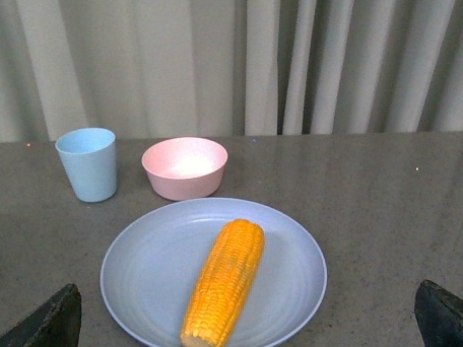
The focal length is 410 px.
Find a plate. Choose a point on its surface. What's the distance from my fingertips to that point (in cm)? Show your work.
Where the fingertips would meet: at (245, 293), depth ~ 10.0 cm
Plate: at (153, 263), depth ~ 43.6 cm
Forward = object depth - fingertip depth = 43.6 - 10.0 = 33.6 cm
Right of the fingertips ~ -7.2 cm
Down from the fingertips ~ 4.3 cm
Straight-line distance = sqrt(forward**2 + right**2 + down**2) = sqrt(33.6**2 + (-7.2)**2 + 4.3**2) = 34.6 cm
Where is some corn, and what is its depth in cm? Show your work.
Pixel: (225, 281)
Edges: (199, 279), (247, 298)
Size in pixels = sqrt((247 - 199)**2 + (298 - 279)**2) = 52 px
Actual size ~ 4.6 cm
Depth = focal length * actual size / size in pixels = 410 * 4.6 / 52 = 36.3 cm
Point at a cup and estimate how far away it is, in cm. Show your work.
Pixel: (85, 180)
Edges: (84, 128), (87, 201)
Size in pixels = sqrt((87 - 84)**2 + (201 - 128)**2) = 73 px
Actual size ~ 10.1 cm
Depth = focal length * actual size / size in pixels = 410 * 10.1 / 73 = 56.7 cm
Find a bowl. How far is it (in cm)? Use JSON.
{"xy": [185, 166], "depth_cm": 60.0}
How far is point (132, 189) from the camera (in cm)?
57.4
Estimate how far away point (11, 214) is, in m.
0.53
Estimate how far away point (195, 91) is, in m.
0.66
